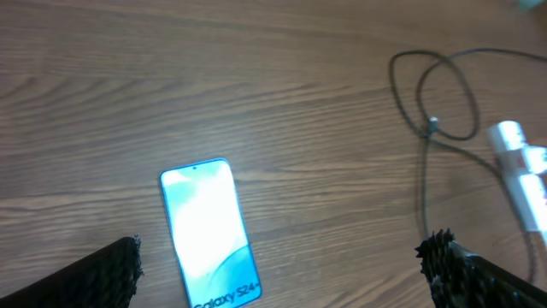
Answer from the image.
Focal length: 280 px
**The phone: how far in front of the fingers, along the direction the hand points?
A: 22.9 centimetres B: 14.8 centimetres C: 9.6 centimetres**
B

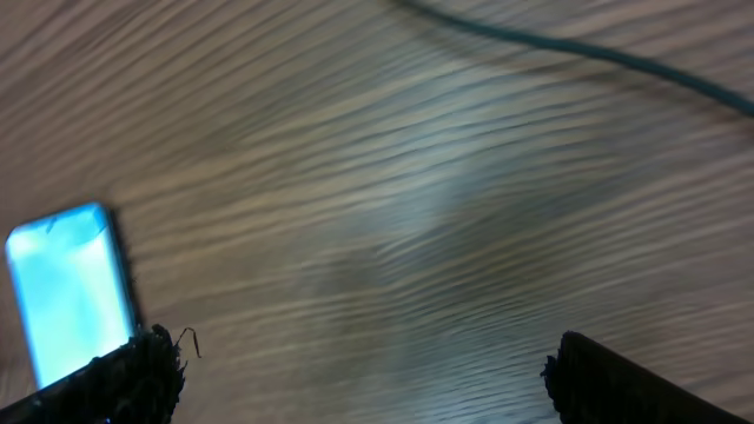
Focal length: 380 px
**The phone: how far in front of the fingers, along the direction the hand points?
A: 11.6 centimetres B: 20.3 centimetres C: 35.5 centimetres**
A

